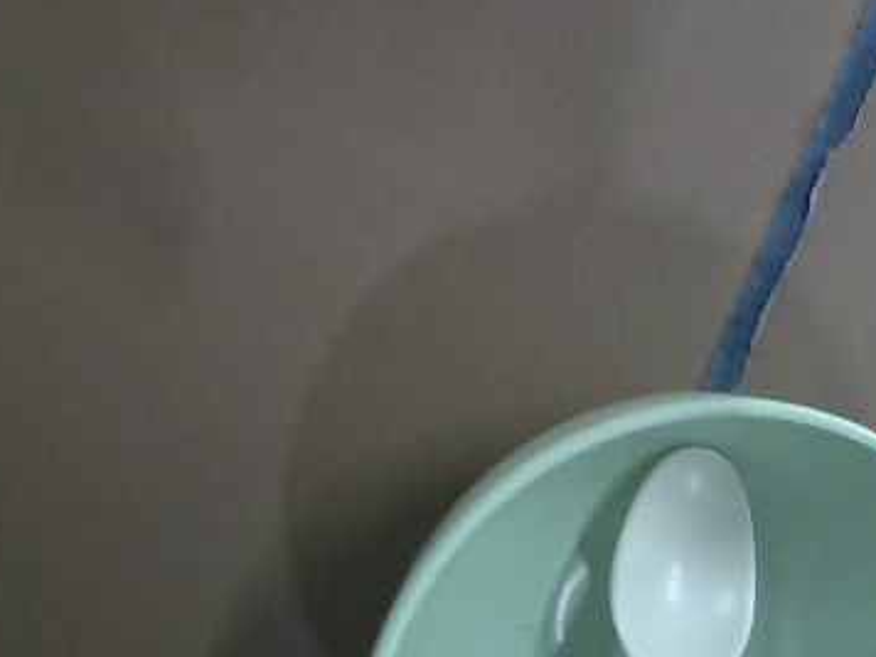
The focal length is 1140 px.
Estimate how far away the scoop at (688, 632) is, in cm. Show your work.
True size ~ 3.0 cm
Edges: (618, 632), (749, 632)
Size in pixels = 749 - 618 = 131 px
Depth = focal length * true size / size in pixels = 1140 * 3.0 / 131 = 26.1 cm
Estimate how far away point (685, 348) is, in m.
0.266
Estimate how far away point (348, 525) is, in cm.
25.6
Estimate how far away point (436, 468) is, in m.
0.258
